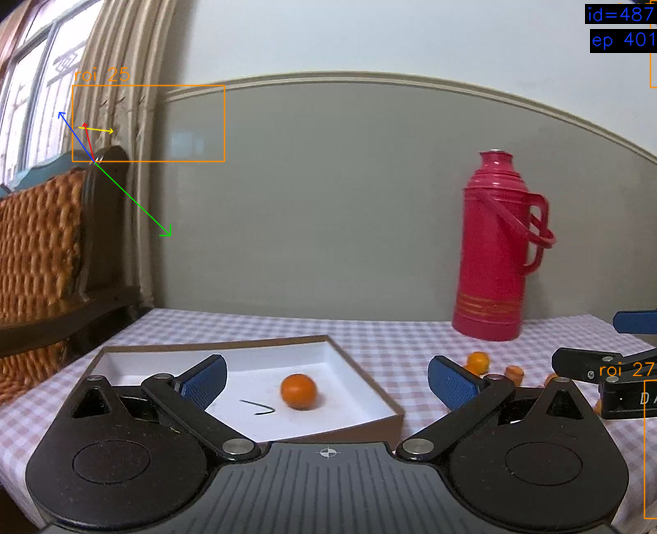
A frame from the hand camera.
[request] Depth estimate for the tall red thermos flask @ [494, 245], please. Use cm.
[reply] 50.6 centimeters
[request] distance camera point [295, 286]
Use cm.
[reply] 69.0 centimeters
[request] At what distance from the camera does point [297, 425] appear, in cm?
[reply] 30.1 centimeters
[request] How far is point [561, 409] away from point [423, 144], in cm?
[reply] 66.0 centimeters
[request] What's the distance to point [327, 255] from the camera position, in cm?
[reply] 67.3 centimeters
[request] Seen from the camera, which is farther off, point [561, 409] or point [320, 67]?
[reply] point [320, 67]
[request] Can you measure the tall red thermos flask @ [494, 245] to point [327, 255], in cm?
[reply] 35.1 centimeters
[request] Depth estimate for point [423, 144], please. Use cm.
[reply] 61.4 centimeters
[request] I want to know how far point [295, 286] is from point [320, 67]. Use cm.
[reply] 53.4 centimeters
